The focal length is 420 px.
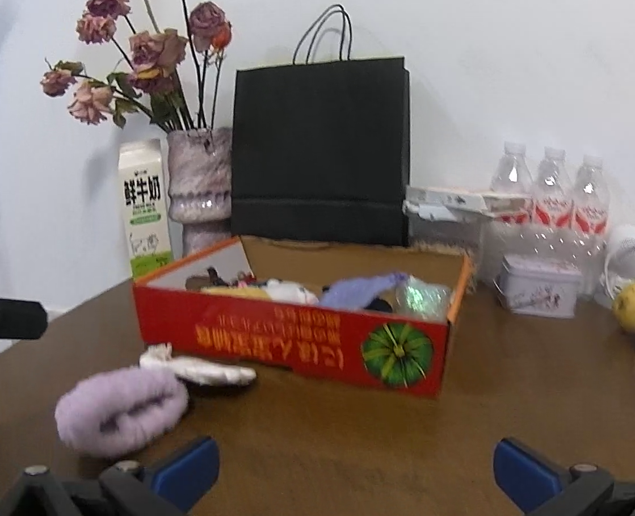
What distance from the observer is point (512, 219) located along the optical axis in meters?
0.555

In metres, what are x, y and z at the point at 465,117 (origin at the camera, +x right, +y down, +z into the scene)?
(0.218, -0.224, 0.598)

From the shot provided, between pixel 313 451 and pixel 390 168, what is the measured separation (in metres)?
0.378

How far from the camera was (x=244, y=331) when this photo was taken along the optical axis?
377mm

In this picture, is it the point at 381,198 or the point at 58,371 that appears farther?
the point at 381,198

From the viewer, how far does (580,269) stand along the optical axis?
1.780 feet

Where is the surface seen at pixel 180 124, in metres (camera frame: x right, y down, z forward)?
(-0.216, -0.216, 0.621)

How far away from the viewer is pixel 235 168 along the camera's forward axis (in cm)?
61.4

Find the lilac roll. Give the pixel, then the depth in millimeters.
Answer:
[124, 411], 263 millimeters

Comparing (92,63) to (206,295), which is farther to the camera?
(92,63)

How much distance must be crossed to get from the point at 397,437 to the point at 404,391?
5.8 cm

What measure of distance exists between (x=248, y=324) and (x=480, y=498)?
9.55 inches

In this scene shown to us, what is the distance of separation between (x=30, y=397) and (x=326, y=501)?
1.050 feet

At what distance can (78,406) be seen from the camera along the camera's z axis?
0.791ft

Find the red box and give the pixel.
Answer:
[294, 340]

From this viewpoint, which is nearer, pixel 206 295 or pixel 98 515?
pixel 98 515

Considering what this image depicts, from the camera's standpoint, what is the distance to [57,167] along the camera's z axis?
879 mm

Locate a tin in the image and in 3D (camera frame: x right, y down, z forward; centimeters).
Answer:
(538, 286), at (28.3, 2.8, 49.0)

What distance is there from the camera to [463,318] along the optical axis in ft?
1.596

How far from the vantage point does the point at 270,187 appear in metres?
0.602
